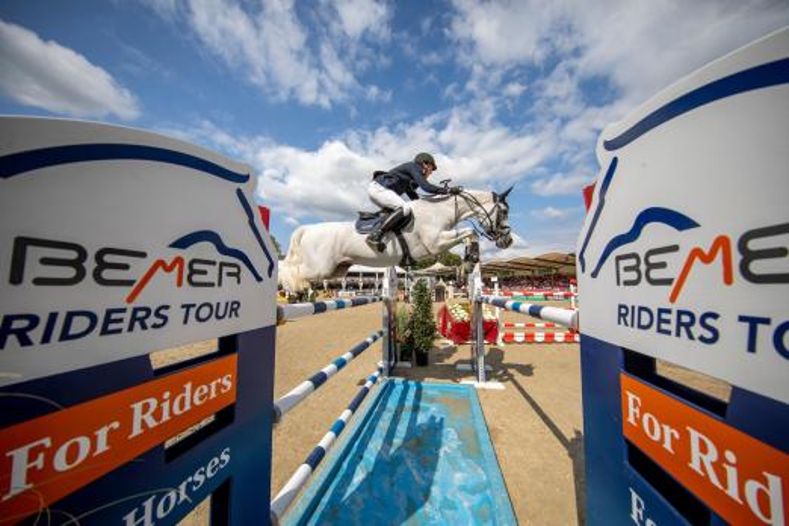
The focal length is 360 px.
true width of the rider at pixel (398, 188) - 0.45 metres
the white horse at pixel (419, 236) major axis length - 2.29 metres
